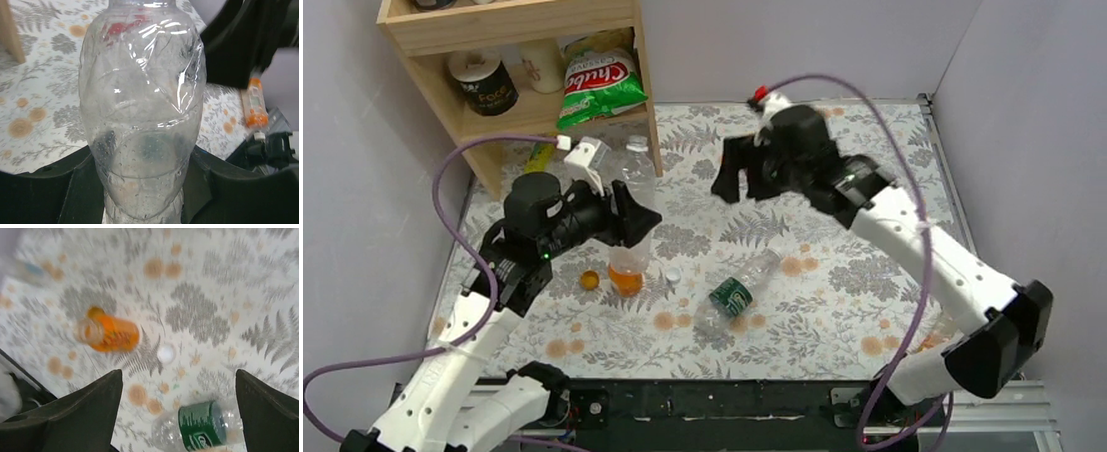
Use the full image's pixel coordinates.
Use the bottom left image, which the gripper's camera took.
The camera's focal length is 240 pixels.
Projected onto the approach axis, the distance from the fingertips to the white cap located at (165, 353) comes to 0.18 metres.
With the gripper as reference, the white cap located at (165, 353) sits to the left.
